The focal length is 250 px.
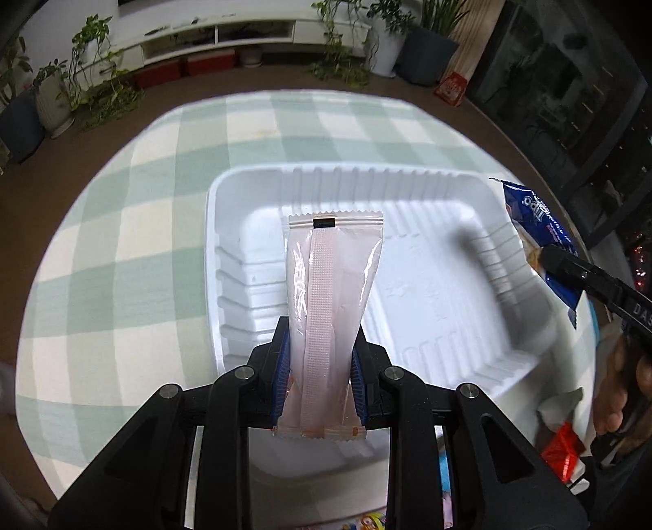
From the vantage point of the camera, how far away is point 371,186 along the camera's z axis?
19.8 centimetres

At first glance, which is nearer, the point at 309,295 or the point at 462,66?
the point at 309,295

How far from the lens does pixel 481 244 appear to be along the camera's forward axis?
0.215 metres

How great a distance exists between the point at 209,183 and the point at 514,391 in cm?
32.3

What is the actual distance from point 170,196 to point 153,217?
2.4 cm

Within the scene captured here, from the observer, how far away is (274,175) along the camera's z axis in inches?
6.65

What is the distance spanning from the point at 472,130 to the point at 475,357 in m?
1.943

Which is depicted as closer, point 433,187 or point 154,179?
point 154,179

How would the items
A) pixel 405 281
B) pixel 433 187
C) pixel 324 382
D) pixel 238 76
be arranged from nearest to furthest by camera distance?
pixel 324 382, pixel 405 281, pixel 433 187, pixel 238 76

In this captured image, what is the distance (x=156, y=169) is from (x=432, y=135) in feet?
1.137

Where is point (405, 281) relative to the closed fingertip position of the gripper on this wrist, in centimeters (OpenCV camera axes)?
(6.6, -1.9, 5.2)

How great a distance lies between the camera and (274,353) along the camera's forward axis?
96 millimetres

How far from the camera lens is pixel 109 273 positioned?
0.147 m

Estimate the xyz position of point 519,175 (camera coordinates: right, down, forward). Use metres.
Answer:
(1.460, -0.619, 1.317)

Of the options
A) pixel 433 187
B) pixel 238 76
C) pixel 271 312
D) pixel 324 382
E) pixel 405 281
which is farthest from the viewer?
pixel 238 76

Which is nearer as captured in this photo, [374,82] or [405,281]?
[405,281]

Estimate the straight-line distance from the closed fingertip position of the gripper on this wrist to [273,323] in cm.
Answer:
3.5

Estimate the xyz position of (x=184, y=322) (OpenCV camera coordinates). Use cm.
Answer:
(-8.7, 4.0, 14.4)

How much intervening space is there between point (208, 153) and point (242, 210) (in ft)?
0.300

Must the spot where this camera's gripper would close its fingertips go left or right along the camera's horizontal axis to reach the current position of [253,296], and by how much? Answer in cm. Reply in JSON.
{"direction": "left", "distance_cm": 4.1}

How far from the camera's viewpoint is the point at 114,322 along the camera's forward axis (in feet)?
0.434

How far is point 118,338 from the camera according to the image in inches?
5.05

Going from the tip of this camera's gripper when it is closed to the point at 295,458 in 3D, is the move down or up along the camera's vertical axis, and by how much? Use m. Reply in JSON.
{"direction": "down", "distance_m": 0.083}

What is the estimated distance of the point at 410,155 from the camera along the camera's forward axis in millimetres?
263

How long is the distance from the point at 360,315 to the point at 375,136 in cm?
23.9

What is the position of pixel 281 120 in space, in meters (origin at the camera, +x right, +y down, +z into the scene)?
(-0.040, -0.155, 0.245)

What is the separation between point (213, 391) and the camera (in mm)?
68
